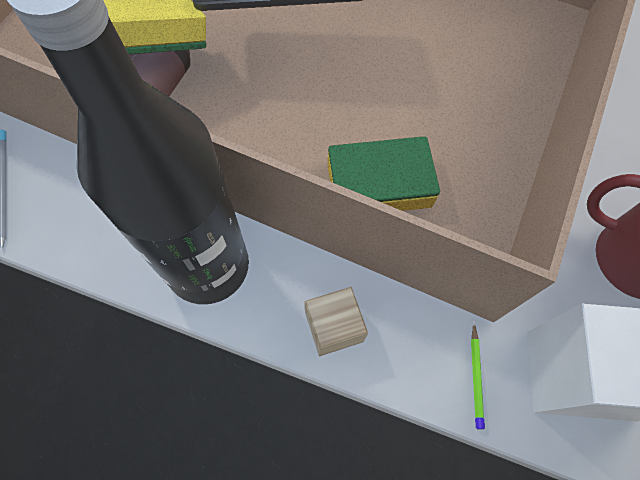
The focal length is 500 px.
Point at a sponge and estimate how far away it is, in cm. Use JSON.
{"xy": [387, 171], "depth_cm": 45.8}
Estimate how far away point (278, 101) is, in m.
0.523
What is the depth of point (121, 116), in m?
0.229
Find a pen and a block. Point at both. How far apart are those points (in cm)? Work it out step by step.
Pen: pixel (3, 188), depth ≈ 47.5 cm
Block: pixel (335, 321), depth ≈ 39.9 cm
Difference across the image ≈ 33.0 cm
Depth difference = 47.5 - 39.9 = 7.6 cm
Straight-line distance = √(difference across the image² + depth difference²) = √(33.0² + 7.6²) = 33.9 cm
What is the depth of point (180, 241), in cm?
31.2
